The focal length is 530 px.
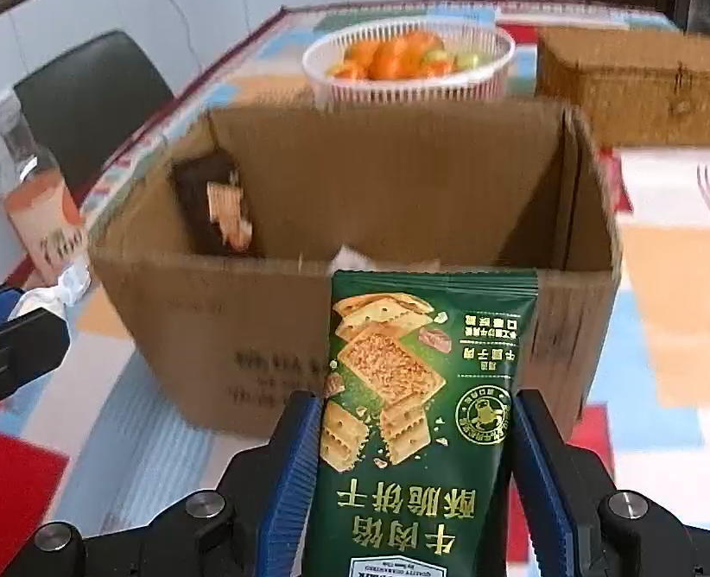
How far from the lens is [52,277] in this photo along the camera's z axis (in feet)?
1.426

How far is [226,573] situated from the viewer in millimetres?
68

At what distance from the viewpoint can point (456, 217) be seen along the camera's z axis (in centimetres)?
34.6

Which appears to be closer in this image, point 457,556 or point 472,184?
point 457,556

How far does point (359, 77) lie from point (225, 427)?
1.348 ft

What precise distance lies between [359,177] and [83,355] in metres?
0.271

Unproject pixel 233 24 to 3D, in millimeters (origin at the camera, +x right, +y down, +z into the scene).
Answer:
(-501, -1024, 1881)

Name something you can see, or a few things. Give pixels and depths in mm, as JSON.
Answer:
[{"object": "open cardboard box", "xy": [371, 202], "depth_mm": 354}, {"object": "dark snack pack", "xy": [217, 205], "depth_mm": 314}, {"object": "green cracker packet", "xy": [415, 427], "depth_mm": 111}, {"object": "wicker box", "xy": [652, 85], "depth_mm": 462}]

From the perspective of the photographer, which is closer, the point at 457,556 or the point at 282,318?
the point at 457,556

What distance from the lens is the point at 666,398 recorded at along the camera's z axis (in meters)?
0.297

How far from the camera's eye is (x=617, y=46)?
0.511 meters

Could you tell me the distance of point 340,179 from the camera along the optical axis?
346 millimetres

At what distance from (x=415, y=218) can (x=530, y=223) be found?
7.8 centimetres

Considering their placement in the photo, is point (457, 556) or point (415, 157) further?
point (415, 157)

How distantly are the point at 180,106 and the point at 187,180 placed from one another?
52.7cm

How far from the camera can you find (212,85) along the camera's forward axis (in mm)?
806

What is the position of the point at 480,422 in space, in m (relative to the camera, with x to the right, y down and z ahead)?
(0.026, 0.029, 0.109)

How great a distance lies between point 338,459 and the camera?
0.111 metres
